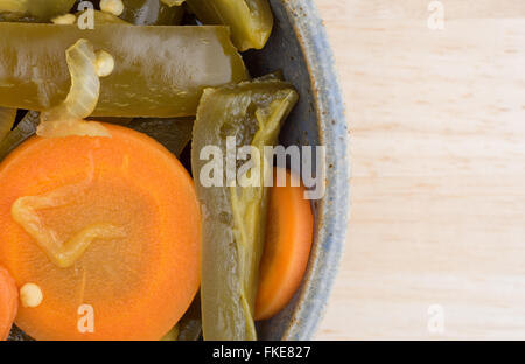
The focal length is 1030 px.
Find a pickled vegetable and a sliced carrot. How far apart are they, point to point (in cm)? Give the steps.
Pickled vegetable: pixel (233, 200), depth: about 18.0 cm
Sliced carrot: pixel (284, 247), depth: about 18.5 cm
Gap in the image plane: about 1.2 cm
Depth gap = 18.5 - 18.0 = 0.5 cm
Total distance = sqrt(gap in the image plane^2 + depth gap^2) = sqrt(1.2^2 + 0.5^2) = 1.3 cm
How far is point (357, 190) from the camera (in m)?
0.236
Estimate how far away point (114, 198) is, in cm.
19.0
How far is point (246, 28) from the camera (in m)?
0.185
